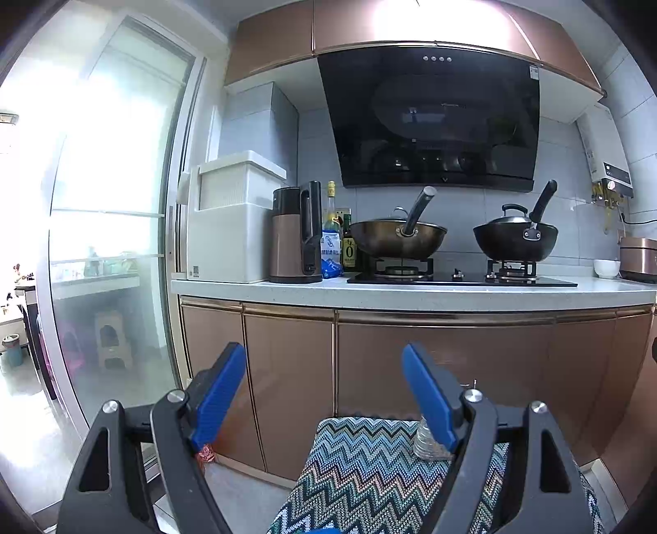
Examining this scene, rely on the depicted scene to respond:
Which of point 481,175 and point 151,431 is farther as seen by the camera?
point 481,175

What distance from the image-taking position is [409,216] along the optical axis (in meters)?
0.578

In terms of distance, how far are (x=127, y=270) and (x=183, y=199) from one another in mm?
360

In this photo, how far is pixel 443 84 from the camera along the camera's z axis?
24.29 inches

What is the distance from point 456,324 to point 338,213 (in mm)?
778

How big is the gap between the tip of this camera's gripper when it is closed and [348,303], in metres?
0.434

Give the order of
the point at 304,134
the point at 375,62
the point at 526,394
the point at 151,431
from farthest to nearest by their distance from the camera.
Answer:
the point at 304,134 → the point at 375,62 → the point at 526,394 → the point at 151,431

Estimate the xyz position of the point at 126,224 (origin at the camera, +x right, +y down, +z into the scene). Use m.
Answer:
(-0.739, -0.194, 0.706)

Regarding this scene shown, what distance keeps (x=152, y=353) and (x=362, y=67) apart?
4.533ft

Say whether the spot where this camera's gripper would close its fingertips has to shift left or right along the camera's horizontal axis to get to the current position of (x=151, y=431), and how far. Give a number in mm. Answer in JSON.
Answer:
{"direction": "left", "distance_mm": 61}

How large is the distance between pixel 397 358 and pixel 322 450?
0.877 ft

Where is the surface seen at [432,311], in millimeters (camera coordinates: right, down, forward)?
(232, 76, 510)

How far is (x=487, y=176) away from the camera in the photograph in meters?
0.860

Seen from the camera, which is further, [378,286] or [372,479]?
[378,286]

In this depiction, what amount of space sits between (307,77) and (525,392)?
1.347m

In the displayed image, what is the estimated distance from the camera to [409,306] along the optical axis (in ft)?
1.708

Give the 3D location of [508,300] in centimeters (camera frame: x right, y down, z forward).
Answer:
(40.4, 5.3, 45.0)

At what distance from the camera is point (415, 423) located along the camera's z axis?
1.719 ft

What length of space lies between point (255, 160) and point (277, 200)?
137 millimetres

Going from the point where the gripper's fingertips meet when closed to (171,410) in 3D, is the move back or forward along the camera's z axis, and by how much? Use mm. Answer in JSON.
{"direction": "back", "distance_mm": 62}

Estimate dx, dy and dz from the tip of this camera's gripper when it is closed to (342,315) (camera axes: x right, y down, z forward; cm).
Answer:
(3.9, 5.4, 44.3)

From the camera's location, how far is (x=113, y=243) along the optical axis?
662 mm

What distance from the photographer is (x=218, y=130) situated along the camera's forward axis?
2.981 feet

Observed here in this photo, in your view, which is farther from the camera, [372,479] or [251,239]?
[251,239]

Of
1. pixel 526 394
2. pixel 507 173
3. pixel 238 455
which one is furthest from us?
pixel 507 173

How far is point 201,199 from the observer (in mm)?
691

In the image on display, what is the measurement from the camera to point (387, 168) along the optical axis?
3.176 ft
